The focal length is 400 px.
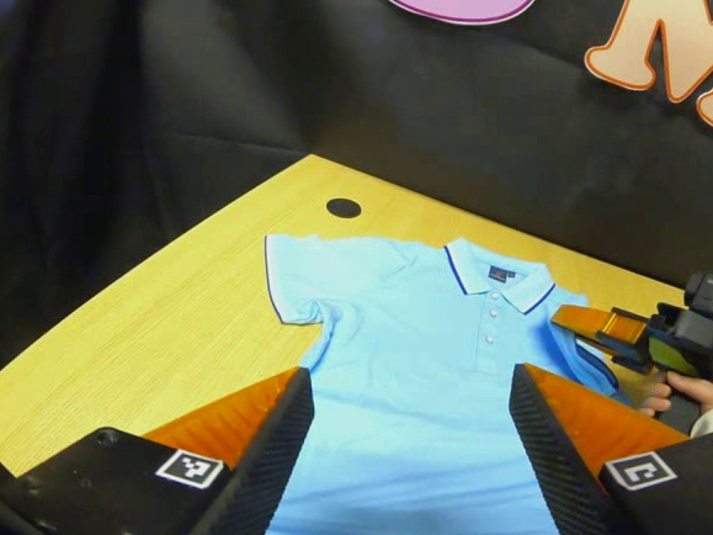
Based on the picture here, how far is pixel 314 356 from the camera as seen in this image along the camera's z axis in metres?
0.37

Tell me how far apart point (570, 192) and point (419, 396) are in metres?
0.43

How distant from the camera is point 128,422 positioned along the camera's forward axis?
0.887 feet

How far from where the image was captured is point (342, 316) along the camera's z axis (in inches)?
16.50

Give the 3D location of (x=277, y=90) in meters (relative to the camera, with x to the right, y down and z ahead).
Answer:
(-0.146, -0.335, 0.605)

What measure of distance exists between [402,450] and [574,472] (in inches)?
10.06

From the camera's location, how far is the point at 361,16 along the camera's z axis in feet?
1.57

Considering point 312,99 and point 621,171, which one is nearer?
point 621,171

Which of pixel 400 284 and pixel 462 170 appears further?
pixel 462 170

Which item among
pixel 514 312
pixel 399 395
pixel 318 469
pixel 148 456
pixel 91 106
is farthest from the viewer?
pixel 91 106

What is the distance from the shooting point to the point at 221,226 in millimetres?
494

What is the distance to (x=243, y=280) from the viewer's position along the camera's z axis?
0.43 metres

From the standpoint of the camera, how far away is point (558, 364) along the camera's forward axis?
1.298ft

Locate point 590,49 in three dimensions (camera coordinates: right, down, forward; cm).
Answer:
(31.1, -33.1, 38.8)

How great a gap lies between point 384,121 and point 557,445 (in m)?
0.59

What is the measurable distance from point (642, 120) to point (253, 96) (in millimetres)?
636

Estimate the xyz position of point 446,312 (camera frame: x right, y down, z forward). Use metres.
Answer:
(0.101, 0.060, 0.441)

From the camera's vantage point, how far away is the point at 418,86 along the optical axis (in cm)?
53.0

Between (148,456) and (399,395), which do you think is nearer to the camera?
(148,456)

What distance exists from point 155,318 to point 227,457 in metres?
0.32

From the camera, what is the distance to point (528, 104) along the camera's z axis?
482mm

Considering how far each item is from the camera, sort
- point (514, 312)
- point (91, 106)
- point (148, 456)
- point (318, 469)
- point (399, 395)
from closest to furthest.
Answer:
point (148, 456), point (318, 469), point (399, 395), point (514, 312), point (91, 106)

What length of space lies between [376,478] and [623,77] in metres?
0.61
